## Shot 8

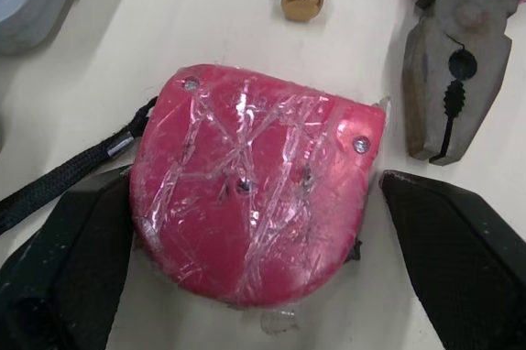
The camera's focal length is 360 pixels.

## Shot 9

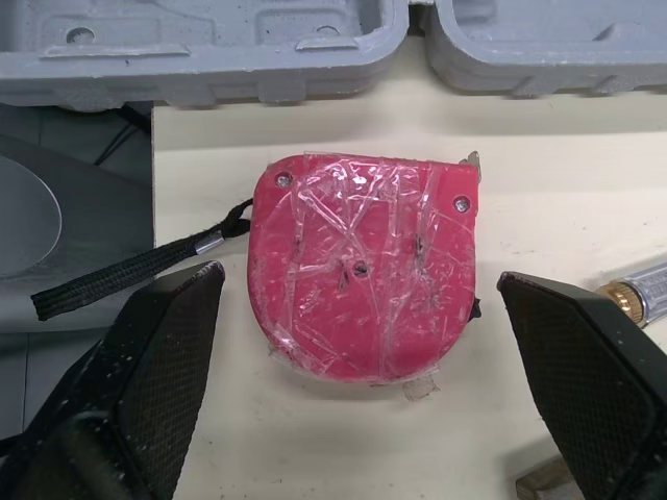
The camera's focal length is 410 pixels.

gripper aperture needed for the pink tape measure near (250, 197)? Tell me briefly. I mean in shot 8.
I'd estimate 5.6 cm.
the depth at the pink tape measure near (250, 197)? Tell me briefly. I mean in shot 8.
About 8.1 cm from the camera.
